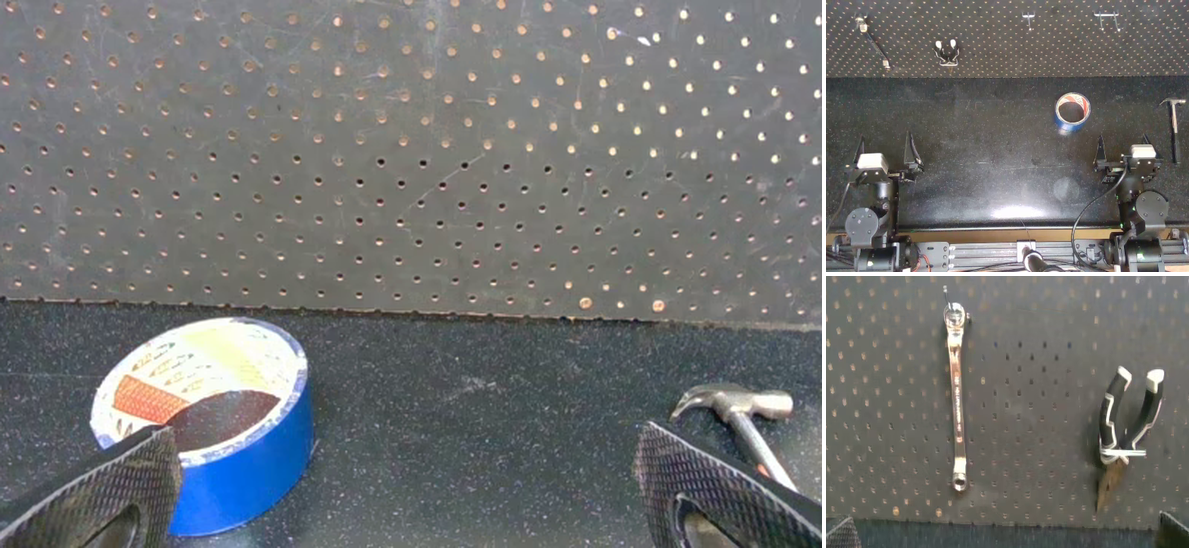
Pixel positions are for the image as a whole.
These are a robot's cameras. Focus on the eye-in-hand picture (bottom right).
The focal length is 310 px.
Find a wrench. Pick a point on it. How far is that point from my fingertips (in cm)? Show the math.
Where the fingertips would meet: at (1000, 533), depth ≈ 9.6 cm
Wrench: at (956, 398), depth ≈ 33.3 cm
Ahead = object depth - fingertip depth = 33.3 - 9.6 = 23.7 cm
Right of the fingertips ≈ -4.7 cm
Down from the fingertips ≈ -5.9 cm
Distance = √(ahead² + right² + down²) = √(23.7² + (-4.7)² + (-5.9)²) = 24.9 cm
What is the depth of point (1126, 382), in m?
0.295
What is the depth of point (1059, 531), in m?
0.362
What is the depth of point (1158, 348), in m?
0.320
